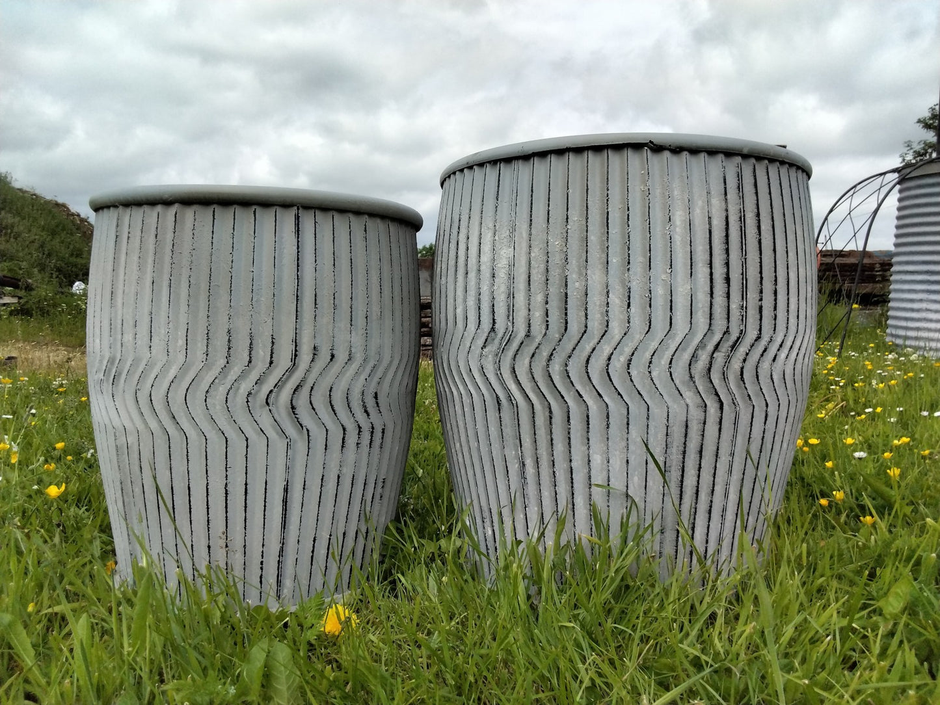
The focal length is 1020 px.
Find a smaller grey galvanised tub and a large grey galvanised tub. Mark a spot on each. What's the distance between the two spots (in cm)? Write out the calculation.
Smaller grey galvanised tub: pixel (251, 380), depth ≈ 120.9 cm
Large grey galvanised tub: pixel (625, 333), depth ≈ 117.6 cm
Offset across the image ≈ 44.1 cm
Depth offset = 120.9 − 117.6 = 3.3 cm
Straight-line distance = √(offset across the image² + depth offset²) = √(44.1² + 3.3²) = 44.2 cm
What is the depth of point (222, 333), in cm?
120.4
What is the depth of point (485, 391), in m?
1.244
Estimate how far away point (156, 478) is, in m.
1.252
